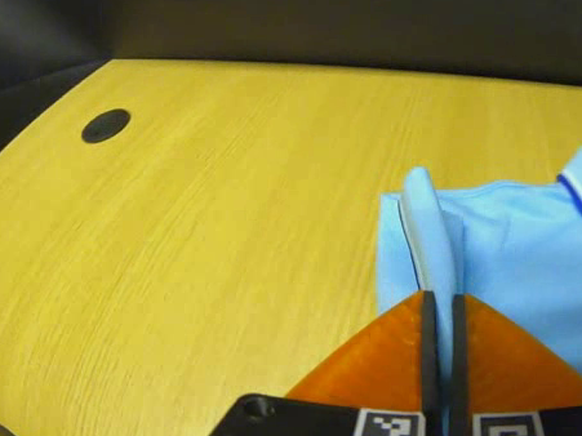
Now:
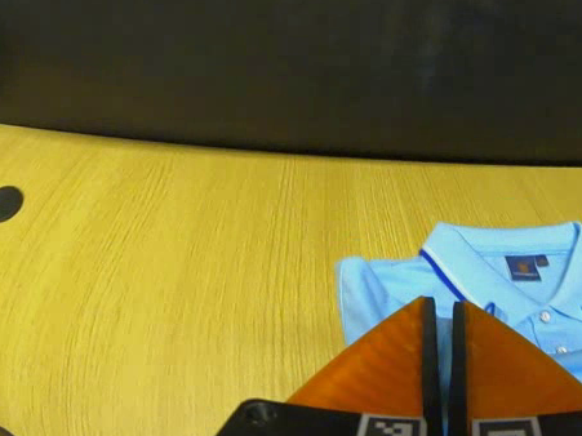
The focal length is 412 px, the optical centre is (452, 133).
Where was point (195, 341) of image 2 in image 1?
[267, 259]
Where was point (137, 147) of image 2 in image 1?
[258, 71]
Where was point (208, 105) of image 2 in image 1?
[332, 21]
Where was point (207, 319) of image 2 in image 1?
[288, 236]
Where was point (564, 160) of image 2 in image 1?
out of view
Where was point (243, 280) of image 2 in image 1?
[342, 197]
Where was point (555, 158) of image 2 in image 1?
out of view
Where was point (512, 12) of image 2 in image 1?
out of view
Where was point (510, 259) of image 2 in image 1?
out of view
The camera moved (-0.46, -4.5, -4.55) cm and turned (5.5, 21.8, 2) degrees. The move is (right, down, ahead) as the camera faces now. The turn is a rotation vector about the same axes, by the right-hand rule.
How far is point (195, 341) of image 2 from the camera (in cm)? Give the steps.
Same point in image 1: (267, 259)
Lens distortion: too large to triangulate
Depth ≈ 18.0 cm
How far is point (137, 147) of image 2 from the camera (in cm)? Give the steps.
Same point in image 1: (258, 71)
Lens distortion: too large to triangulate
Depth ≈ 31.9 cm
